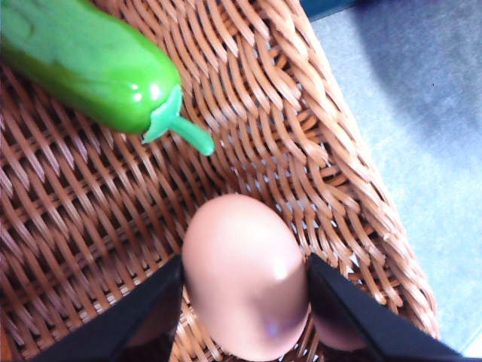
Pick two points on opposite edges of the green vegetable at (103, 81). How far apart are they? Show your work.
Physical size ~ 3.0 cm
Opposite edges: (85, 114), (133, 29)
Size in the image = sqrt((133 - 85)**2 + (114 - 29)**2) = 98 px
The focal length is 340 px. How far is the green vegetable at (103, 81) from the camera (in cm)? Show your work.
Distance from the camera = focal length * physical size / size in the image = 340 * 3.0 / 98 = 10.4 cm
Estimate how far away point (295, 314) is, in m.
0.114
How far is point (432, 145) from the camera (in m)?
0.214
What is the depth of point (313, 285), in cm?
11.2
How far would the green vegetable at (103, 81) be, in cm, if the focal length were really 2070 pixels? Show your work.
Distance from the camera = focal length * physical size / size in the image = 2070 * 3.0 / 98 = 63.4 cm
